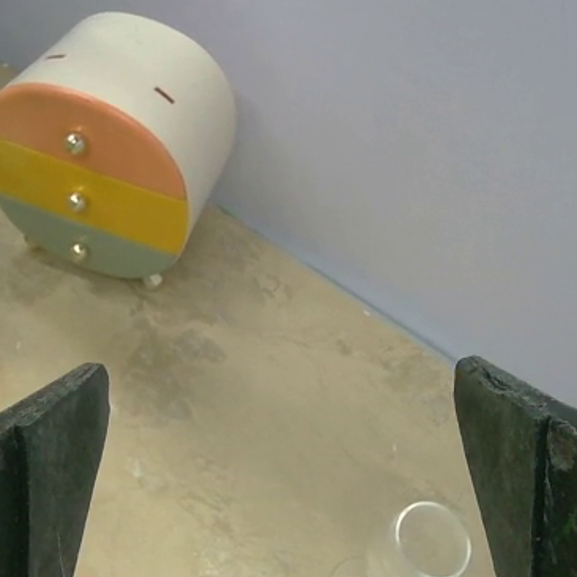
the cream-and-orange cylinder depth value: 58 cm
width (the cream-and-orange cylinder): 22 cm
